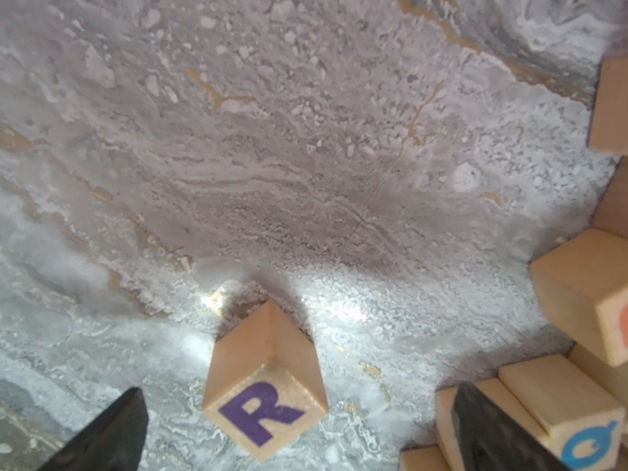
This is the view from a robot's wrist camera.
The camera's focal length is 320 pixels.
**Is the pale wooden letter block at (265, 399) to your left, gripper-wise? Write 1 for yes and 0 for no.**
1

